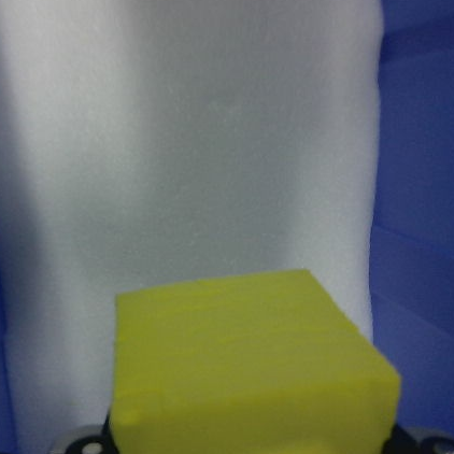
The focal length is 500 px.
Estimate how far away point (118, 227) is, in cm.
21.7
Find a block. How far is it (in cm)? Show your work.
Location: (246, 372)
Endpoints: (114, 372), (396, 372)
Size in the image = 396 - 114 = 282 px
Real size ≈ 6.5 cm
Distance from the camera = focal length × real size / size in the image = 500 × 6.5 / 282 = 11.5 cm
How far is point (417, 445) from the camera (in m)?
0.107
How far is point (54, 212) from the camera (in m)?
0.211
